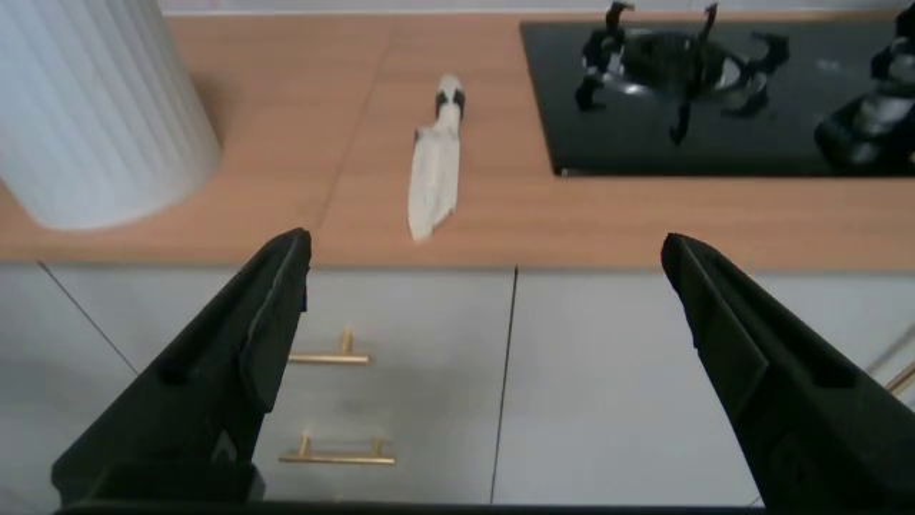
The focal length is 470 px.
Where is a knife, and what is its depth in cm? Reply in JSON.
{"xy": [435, 175], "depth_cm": 41.2}
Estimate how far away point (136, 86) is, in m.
0.341
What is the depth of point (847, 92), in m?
0.548
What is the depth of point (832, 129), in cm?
48.5
